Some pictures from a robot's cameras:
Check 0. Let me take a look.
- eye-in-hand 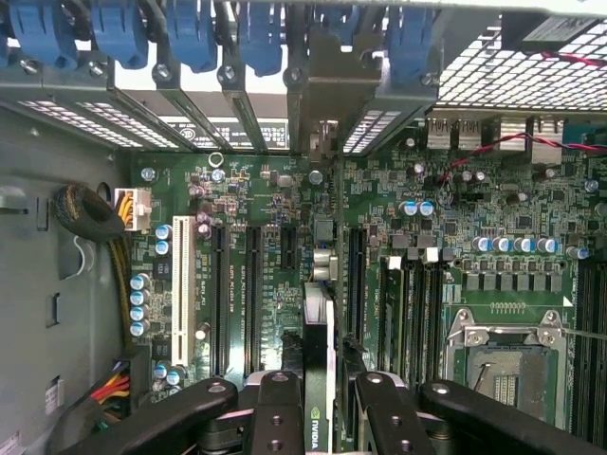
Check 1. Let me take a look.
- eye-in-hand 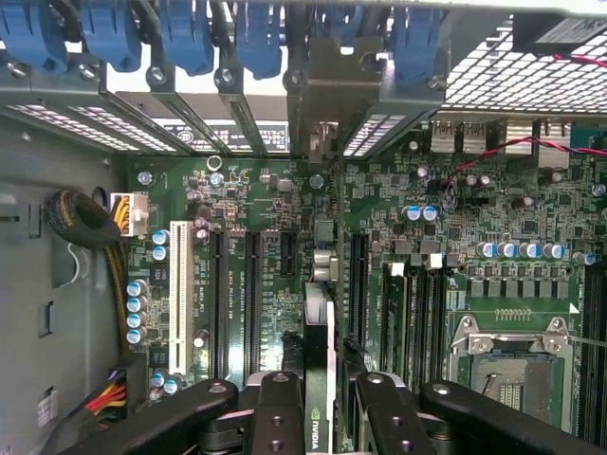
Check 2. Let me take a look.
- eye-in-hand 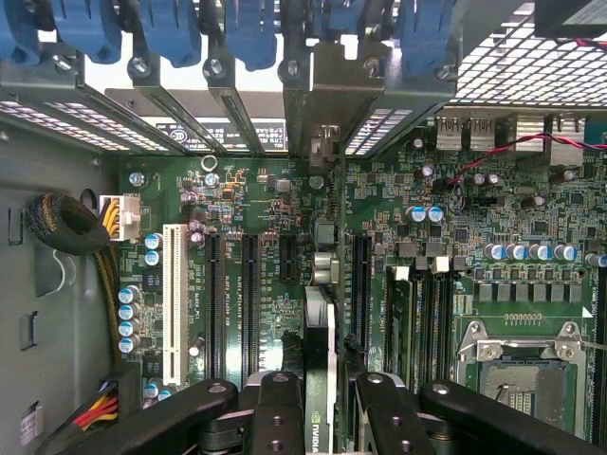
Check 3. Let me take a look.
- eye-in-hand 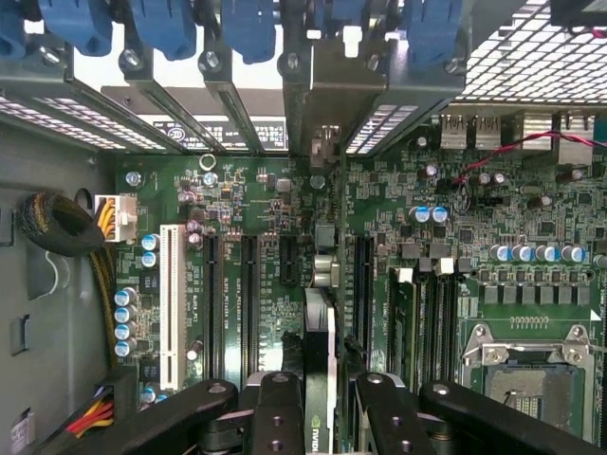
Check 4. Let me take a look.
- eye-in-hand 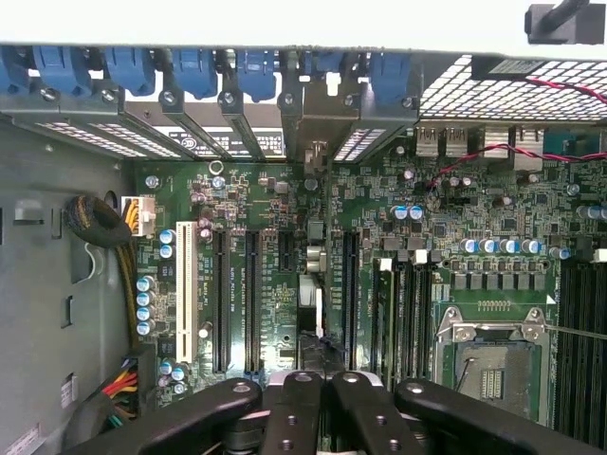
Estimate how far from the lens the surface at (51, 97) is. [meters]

0.124 meters.

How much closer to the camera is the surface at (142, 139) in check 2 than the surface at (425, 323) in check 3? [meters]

0.037 meters.

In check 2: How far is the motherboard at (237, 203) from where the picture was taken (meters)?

0.209 meters.

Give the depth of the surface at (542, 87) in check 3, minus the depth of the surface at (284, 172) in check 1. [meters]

-0.069 meters.

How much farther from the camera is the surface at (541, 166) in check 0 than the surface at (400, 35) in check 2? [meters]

0.131 meters.

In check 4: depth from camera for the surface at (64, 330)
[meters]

0.177 meters.

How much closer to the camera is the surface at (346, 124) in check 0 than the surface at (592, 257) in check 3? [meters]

0.052 meters.

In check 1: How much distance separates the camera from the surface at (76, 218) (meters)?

0.157 meters.

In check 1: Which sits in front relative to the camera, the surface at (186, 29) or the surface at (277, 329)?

The surface at (186, 29).

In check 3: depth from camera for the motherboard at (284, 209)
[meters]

0.205 meters.

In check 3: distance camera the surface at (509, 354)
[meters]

0.208 meters.

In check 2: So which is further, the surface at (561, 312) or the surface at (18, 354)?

The surface at (561, 312).

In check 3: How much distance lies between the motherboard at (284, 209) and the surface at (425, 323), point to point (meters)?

0.101 meters.

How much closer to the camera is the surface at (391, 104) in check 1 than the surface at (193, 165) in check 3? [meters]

0.088 meters.

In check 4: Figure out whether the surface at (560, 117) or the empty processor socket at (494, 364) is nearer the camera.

The surface at (560, 117).

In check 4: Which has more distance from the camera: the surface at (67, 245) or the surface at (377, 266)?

The surface at (377, 266).

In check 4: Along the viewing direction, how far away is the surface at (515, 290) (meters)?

0.242 meters.

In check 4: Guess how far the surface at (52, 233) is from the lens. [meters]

0.167 meters.

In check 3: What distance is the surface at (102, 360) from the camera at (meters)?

0.202 meters.

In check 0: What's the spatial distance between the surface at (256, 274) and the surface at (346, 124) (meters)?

0.108 meters.

